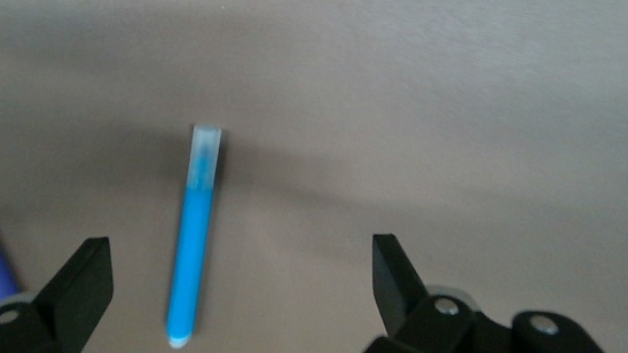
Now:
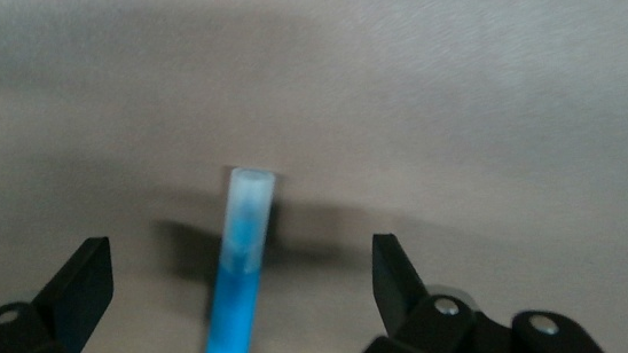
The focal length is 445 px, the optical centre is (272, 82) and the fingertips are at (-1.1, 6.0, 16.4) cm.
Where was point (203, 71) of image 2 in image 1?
[173, 56]
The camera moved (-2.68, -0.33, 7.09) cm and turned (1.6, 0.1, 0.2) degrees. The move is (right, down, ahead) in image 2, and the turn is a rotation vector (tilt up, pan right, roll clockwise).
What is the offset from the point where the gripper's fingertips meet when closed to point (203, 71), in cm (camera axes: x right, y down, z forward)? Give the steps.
Match in image 1: (173, 56)
Lens distortion: small
With the camera's turn undone = (173, 56) rotated by (-1.6, -0.1, -0.2) degrees = (172, 69)
Disparity in x = 172 - 203 = -31 px
Pixels from centre = 172 - 272 = -100 px
Depth = (focal length · move right - pixels from centre · move ahead) / disparity = (445 · (-2.68) - (-100) · 7.09) / (-31) = (-1192.6 - (-709)) / (-31) = -483.6 / (-31) = 15.6 cm
Right of the camera = (x - centre x) · depth / focal length = (203 - 272) · 15.6 / 445 = -2.4 cm
Down from the camera = (y - centre y) · depth / focal length = (71 - 82) · 15.6 / 445 = -0.4 cm
Offset = (right, down, depth) - fingertips = (-2.4, -0.4, 15.6) - (-1.1, 6.0, 16.4) = (-1.3, -6.4, -0.8) cm
Is that point where the fingertips would close? no
